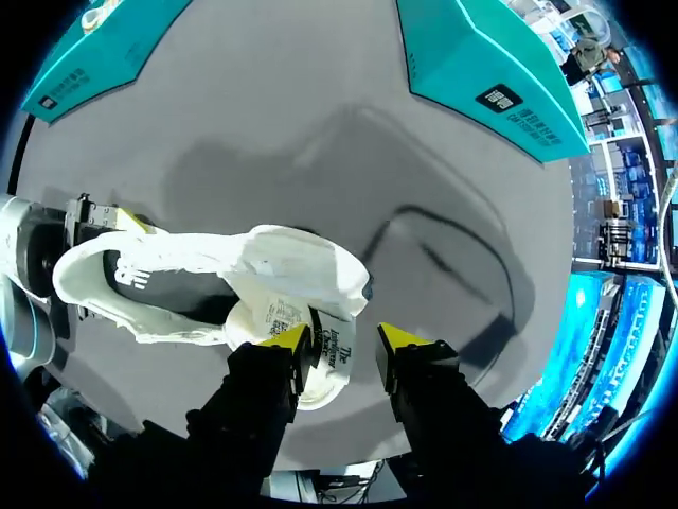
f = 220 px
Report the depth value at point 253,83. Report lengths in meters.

Somewhere near 0.199 m.

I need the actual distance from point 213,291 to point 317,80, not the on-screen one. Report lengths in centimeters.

Around 26.7 cm, point to point.

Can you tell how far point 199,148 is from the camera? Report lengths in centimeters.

Roughly 19.1 cm from the viewpoint.

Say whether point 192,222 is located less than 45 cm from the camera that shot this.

yes

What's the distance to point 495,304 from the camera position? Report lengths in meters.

Close to 0.300 m.

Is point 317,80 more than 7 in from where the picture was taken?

yes

